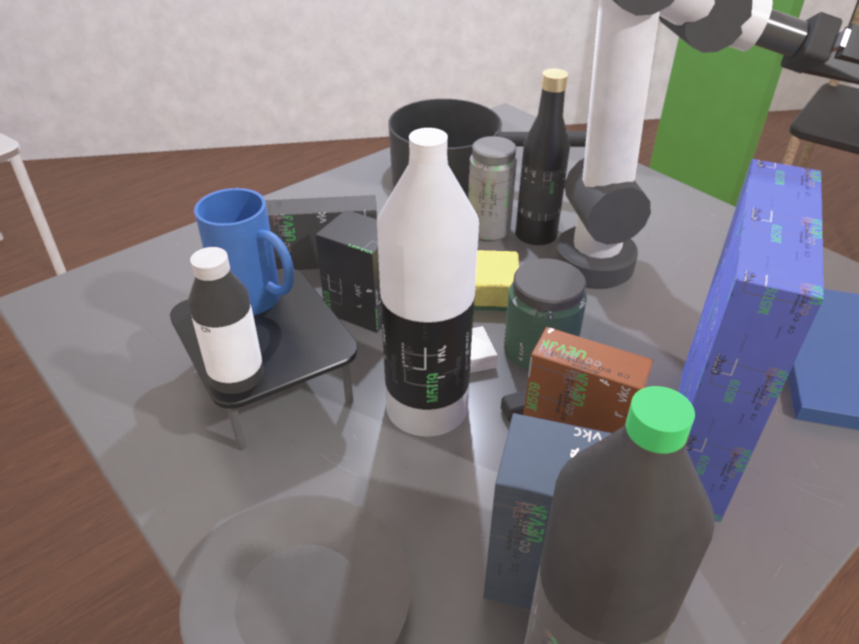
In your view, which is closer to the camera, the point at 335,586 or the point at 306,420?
the point at 335,586

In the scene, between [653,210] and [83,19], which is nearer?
[653,210]

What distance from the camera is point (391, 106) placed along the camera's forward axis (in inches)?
116.42

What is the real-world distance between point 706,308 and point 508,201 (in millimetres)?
347

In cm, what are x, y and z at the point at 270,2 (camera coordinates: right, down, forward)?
(-57.6, -115.9, 262.8)

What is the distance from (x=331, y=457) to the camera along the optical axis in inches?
28.49

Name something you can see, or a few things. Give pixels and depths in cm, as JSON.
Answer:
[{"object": "bottle", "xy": [224, 324], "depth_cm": 62.6}, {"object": "box", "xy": [753, 321], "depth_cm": 52.7}]

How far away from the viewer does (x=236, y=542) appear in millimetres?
633

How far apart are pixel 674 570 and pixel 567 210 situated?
0.765m

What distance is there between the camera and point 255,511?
650 millimetres

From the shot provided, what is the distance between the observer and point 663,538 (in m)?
0.370

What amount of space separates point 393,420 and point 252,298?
193 mm

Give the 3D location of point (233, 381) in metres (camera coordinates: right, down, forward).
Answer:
(-0.181, 0.055, 0.671)

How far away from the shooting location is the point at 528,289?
2.493 ft

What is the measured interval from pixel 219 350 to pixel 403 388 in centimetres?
17.8

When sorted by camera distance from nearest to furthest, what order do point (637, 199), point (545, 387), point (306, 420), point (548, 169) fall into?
point (545, 387) → point (306, 420) → point (637, 199) → point (548, 169)

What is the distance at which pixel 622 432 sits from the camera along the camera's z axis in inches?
14.76

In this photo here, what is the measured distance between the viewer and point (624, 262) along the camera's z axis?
0.917 m
